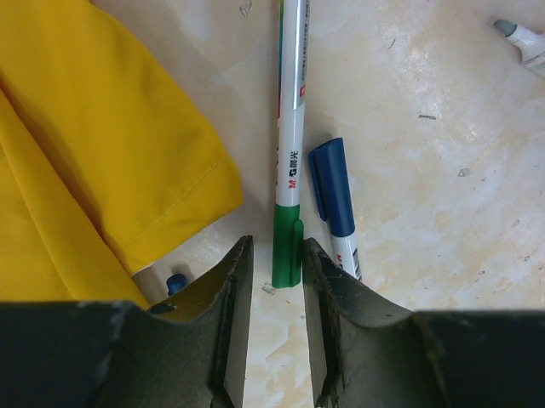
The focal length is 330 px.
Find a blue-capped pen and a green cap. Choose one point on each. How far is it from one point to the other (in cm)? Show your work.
Blue-capped pen: pixel (326, 159), depth ≈ 13.1 cm
Green cap: pixel (288, 225), depth ≈ 14.2 cm
Gap across the image ≈ 3.1 cm
Depth gap = 14.2 - 13.1 = 1.1 cm
Total distance = sqrt(gap across the image^2 + depth gap^2) = sqrt(3.1^2 + 1.1^2) = 3.3 cm
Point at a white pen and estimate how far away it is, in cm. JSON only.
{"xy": [290, 61], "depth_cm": 12.0}
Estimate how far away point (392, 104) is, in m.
0.13
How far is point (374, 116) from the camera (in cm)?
13.5
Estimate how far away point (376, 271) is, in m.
0.16
